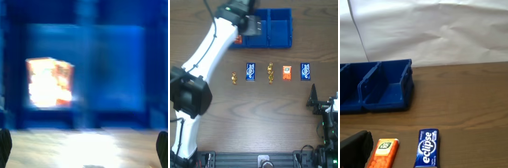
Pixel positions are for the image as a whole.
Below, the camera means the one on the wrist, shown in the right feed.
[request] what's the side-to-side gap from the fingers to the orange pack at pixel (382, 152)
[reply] I'd say 4.3 inches left.
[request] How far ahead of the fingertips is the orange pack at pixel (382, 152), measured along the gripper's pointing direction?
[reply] The orange pack at pixel (382, 152): 4.0 inches.
